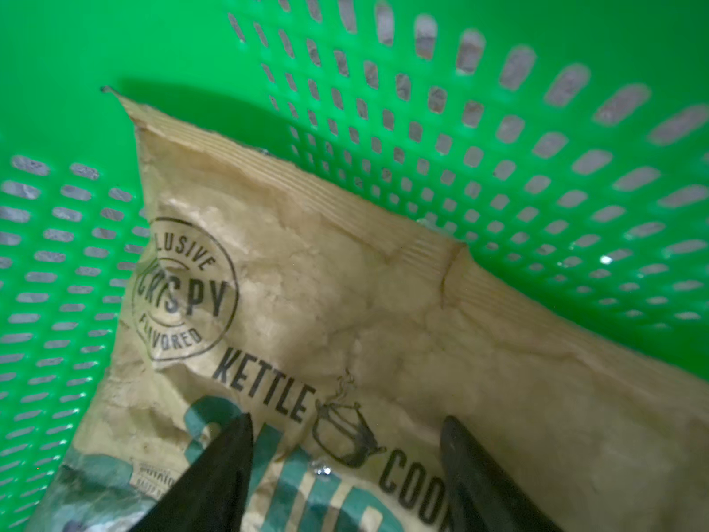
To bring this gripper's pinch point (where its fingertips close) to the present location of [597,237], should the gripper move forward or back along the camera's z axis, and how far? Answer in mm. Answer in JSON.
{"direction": "back", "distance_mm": 19}

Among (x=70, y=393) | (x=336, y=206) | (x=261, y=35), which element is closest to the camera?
(x=261, y=35)

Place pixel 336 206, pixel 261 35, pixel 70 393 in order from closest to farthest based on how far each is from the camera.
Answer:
pixel 261 35, pixel 336 206, pixel 70 393

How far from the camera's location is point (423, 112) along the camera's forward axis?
71mm

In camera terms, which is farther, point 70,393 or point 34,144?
point 70,393

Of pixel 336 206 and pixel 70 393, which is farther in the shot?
pixel 70 393

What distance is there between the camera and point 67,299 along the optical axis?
0.326 ft

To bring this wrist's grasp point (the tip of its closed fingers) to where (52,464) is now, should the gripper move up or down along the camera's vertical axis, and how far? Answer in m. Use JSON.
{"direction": "down", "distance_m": 0.030}

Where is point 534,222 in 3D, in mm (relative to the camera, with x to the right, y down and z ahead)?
(48, -11, 81)

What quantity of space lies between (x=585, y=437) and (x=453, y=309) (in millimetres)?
50

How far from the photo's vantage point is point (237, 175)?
93 mm

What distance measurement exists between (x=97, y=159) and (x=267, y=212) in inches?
2.04

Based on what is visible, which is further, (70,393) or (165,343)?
(70,393)

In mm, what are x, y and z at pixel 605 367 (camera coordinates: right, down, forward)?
(76, 29, 92)

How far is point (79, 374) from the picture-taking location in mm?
116

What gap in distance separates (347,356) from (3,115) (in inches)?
4.09

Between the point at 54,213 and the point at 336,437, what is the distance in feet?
0.341

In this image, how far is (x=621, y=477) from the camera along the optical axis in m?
0.086

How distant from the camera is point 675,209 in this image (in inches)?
2.50

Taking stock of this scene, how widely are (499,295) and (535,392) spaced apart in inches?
1.14

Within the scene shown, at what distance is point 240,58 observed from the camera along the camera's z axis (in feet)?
0.262

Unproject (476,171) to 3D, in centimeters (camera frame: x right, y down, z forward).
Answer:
(3.1, -2.3, 7.7)

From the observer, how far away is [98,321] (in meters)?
0.112

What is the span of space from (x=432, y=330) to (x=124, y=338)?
0.383ft

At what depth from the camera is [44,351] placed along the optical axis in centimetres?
10.2

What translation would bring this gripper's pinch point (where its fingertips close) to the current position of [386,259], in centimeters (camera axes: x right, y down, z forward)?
(1.2, -5.2, 0.1)

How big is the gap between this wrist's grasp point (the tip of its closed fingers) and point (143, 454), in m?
0.075
